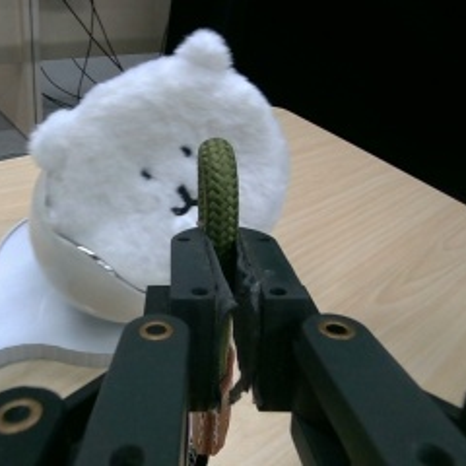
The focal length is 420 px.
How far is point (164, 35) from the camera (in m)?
1.914
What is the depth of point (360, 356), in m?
0.064
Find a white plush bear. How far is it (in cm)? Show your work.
Position in the image: (113, 148)
Opposite edges: (52, 230), (270, 110)
Span in the image = √((270 - 52)² + (230 - 110)²) = 249 px
Physical span ≈ 14.1 cm
Depth = focal length · physical span / span in the image = 420 · 14.1 / 249 = 23.8 cm
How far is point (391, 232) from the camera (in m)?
0.463
